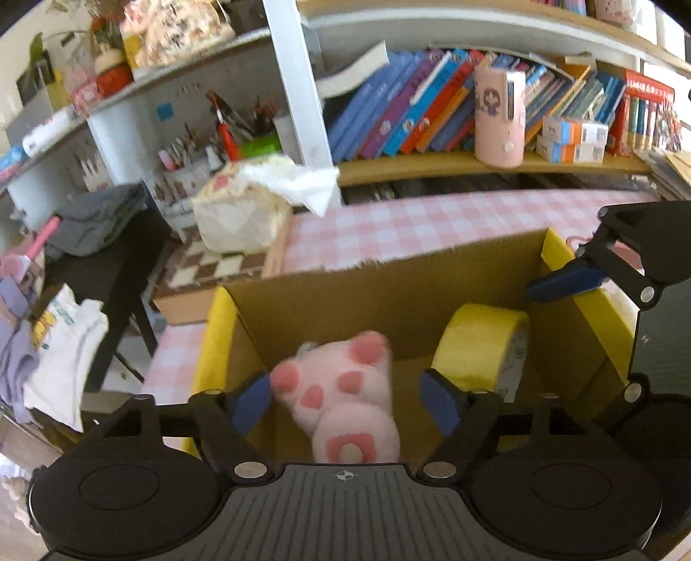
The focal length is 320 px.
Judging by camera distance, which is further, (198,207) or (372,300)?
(198,207)

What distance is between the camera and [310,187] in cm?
32.0

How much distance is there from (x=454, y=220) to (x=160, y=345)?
42.4 centimetres

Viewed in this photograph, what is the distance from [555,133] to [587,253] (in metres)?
0.46

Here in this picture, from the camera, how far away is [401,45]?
1.702 feet

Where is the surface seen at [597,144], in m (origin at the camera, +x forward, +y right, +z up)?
(0.422, 0.477, 0.292)

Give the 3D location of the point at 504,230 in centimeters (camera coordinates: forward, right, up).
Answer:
(39.6, 21.5, 9.2)

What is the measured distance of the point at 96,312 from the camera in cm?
35.7

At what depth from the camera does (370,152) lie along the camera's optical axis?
1.715 feet

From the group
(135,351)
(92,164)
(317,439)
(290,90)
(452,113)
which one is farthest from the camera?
(135,351)

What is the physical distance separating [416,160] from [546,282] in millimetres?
415

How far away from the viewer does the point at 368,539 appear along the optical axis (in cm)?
4.2

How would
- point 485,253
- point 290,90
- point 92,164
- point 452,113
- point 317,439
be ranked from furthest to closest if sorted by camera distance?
point 92,164, point 452,113, point 290,90, point 485,253, point 317,439

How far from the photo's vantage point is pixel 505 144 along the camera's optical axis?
422mm

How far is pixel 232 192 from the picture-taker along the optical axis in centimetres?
30.4

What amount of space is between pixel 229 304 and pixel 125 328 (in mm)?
345

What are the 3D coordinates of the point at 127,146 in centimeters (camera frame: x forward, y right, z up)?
(52.3, -47.8, 33.1)

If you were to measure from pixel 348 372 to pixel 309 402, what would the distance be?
3.1cm

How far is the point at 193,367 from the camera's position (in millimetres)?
313

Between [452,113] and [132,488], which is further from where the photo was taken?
[452,113]

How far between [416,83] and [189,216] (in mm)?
513

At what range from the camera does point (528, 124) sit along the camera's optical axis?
0.46 m

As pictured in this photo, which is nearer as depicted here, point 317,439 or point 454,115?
point 317,439
